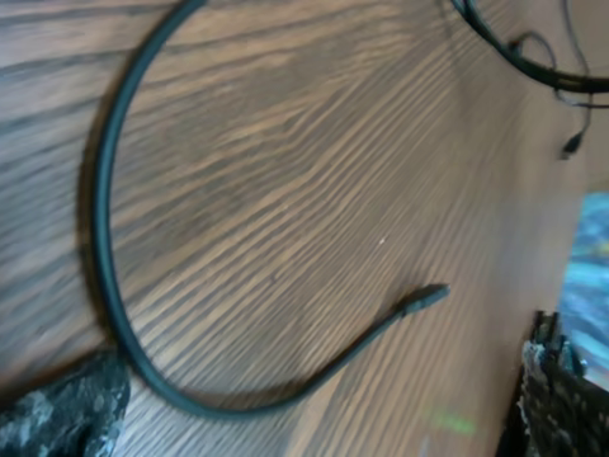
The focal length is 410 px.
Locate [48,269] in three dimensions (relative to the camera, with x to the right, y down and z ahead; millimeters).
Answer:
(-54, 9, 90)

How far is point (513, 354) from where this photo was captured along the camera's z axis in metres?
0.342

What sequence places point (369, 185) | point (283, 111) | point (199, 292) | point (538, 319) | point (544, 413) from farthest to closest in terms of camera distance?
point (538, 319), point (369, 185), point (283, 111), point (199, 292), point (544, 413)

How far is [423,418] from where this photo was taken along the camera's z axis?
0.217m

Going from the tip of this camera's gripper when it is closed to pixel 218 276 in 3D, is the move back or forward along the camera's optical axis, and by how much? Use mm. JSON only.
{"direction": "forward", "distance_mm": 27}

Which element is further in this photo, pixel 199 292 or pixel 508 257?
pixel 508 257

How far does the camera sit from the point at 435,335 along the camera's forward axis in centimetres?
23.0

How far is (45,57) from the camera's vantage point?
9.0 cm

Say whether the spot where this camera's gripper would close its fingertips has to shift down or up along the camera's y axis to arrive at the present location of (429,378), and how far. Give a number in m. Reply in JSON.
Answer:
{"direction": "down", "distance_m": 0.049}

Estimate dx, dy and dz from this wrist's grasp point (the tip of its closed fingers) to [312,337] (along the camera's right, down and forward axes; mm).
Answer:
(-2, 6, 57)

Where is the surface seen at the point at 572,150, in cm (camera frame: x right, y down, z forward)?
(37.9, -11.0, 55.6)

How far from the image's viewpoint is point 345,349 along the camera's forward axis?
16.7 cm

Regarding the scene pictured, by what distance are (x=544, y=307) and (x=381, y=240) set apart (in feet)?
1.118

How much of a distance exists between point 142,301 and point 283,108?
0.077m

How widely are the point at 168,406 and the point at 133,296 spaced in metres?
0.031

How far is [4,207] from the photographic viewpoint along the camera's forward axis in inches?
3.34

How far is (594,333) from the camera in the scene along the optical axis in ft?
2.734

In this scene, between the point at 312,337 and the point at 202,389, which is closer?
the point at 202,389

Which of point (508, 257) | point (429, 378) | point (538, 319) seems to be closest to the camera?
point (429, 378)

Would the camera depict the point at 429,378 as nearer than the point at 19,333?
No

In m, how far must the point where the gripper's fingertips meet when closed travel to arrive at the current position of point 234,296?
0.043

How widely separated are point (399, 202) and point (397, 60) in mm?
70

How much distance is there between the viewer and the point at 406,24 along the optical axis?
208 mm

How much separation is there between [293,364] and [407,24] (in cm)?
17.6

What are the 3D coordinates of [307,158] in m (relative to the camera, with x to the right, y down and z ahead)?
(0.001, -0.026, 0.151)

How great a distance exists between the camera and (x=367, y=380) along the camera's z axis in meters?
0.178

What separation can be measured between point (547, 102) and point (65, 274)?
20.12 inches
